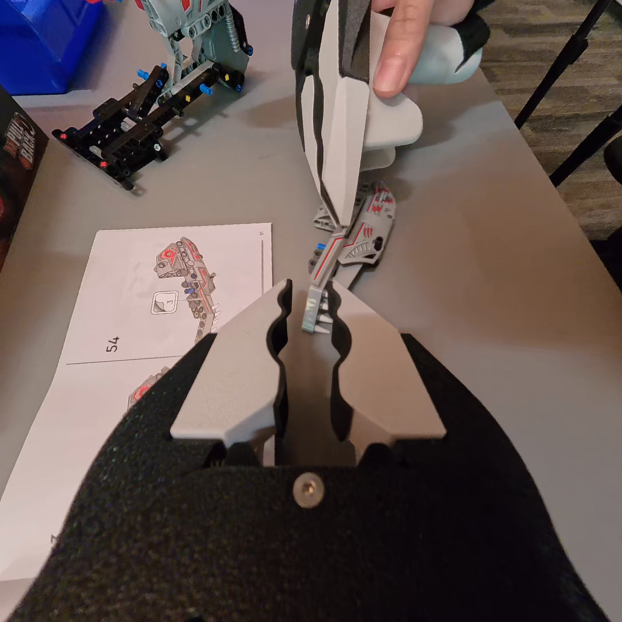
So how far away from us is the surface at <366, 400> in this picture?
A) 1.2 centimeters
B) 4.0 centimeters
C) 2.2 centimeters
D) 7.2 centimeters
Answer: D
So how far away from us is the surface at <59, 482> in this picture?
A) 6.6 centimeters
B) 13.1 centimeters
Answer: B
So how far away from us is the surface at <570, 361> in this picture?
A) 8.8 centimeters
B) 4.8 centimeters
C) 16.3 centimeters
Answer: C
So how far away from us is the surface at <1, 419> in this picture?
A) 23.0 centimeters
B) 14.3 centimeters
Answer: B
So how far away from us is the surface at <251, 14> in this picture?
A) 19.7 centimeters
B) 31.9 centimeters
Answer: B
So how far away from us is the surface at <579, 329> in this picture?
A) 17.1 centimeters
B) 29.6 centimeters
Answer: A
